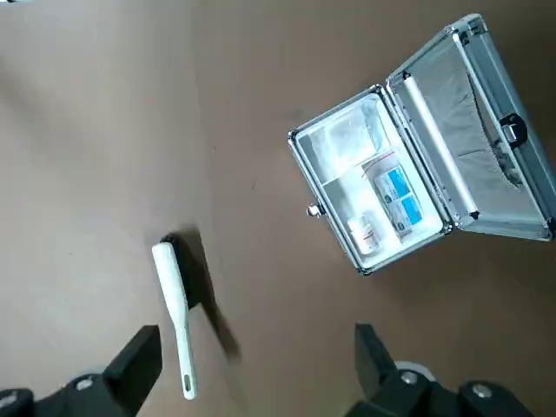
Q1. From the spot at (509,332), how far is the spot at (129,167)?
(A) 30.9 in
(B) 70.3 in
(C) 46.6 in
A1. A

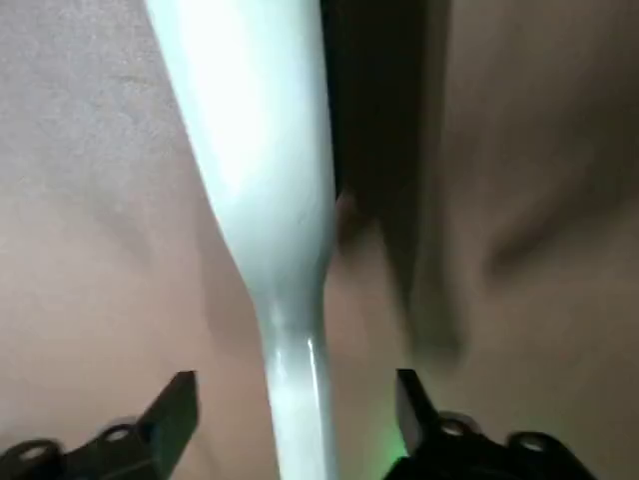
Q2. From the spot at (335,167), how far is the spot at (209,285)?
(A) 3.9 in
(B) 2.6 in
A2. A

